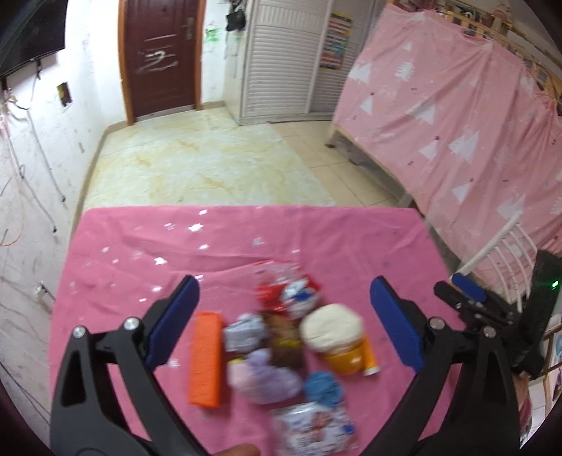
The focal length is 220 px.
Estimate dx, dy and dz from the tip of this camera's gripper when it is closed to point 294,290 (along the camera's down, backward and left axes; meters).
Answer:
(0.031, -0.068, -0.010)

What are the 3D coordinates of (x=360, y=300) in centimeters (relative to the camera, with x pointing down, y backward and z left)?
(9.5, -23.5, -9.1)

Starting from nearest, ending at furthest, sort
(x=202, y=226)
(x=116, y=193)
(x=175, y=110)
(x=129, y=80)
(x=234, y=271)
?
(x=234, y=271)
(x=202, y=226)
(x=116, y=193)
(x=129, y=80)
(x=175, y=110)

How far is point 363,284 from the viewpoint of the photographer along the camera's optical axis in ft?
0.819

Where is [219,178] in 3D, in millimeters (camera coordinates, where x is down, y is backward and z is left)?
(-303, -1455, 454)

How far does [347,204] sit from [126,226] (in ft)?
4.654

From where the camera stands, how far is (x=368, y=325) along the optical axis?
0.702ft

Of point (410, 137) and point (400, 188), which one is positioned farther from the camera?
point (400, 188)

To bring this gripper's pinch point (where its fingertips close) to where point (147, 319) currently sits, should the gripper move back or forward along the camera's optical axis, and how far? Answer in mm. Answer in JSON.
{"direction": "back", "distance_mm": 64}

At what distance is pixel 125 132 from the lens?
1.721 meters

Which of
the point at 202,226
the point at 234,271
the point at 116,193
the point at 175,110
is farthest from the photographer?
the point at 175,110

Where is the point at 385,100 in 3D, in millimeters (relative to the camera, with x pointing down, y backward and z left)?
(-882, -1266, -738)

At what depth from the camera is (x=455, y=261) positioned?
1.140 metres

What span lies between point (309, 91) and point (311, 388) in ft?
7.916

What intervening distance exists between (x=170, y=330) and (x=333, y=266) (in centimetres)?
21.8

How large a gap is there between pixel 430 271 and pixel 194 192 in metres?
1.365

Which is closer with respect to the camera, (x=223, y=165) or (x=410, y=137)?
(x=410, y=137)

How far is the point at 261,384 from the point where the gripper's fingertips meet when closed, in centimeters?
9.5

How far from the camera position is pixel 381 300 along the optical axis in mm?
94

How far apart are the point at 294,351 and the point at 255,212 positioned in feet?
0.614

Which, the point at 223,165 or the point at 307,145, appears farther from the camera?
the point at 307,145

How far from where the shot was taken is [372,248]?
287 mm

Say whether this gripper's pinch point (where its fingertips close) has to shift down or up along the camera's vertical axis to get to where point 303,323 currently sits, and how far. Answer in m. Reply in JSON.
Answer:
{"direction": "down", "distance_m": 0.063}

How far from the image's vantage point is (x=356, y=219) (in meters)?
0.315

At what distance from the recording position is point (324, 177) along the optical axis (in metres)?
1.640

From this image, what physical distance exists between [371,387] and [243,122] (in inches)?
87.01

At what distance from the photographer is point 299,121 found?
87.43 inches
